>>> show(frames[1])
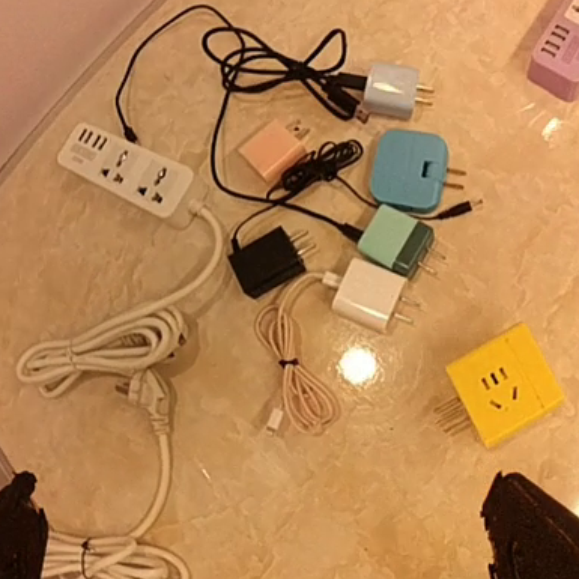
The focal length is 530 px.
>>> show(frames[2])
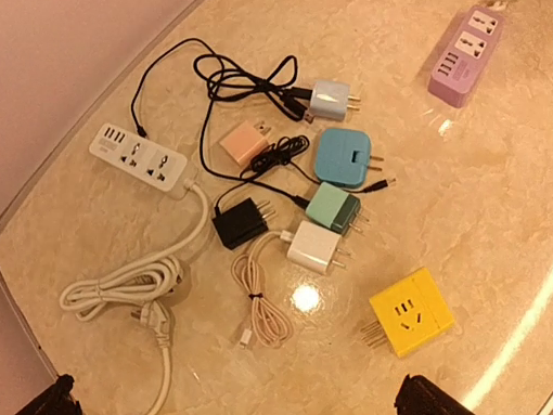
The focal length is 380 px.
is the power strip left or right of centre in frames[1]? Left.
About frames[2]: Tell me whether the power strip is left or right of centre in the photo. Left.
